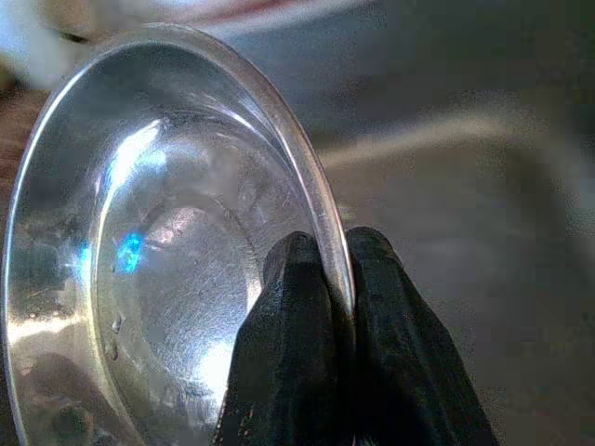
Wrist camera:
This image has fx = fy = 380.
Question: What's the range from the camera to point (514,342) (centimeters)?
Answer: Point (514,342) sits about 23.1 cm away.

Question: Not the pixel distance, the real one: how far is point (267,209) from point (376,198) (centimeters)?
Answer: Roughly 22.3 cm in a straight line.

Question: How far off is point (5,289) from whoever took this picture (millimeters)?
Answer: That's 160 mm.

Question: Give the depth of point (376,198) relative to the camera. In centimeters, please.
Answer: Somewhere near 33.0 cm.

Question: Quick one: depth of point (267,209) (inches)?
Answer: It's about 4.8 in away.

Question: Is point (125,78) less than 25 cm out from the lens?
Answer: yes

